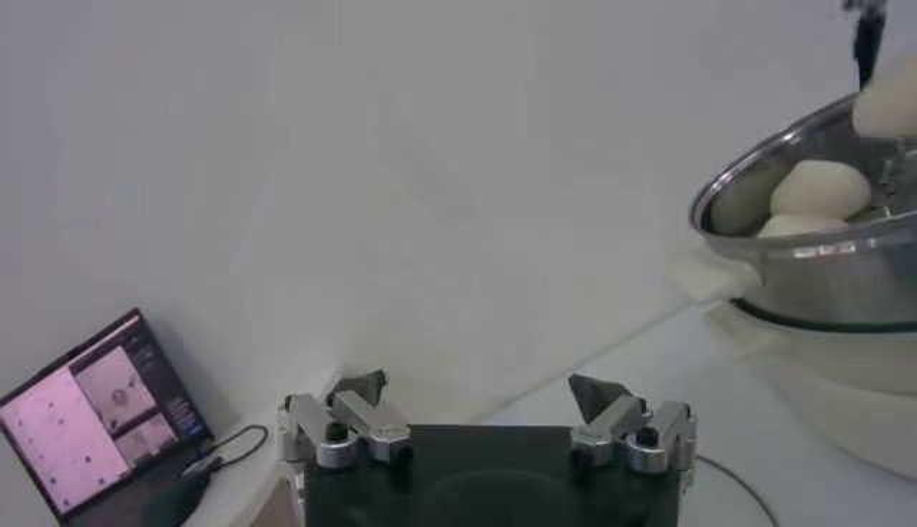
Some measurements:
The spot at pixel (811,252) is 21 centimeters above the table.
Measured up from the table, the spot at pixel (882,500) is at 0 centimeters.
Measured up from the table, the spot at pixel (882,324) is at 16 centimeters.
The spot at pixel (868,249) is 21 centimeters above the table.
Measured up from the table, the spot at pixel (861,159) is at 18 centimeters.
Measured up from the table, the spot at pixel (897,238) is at 22 centimeters.
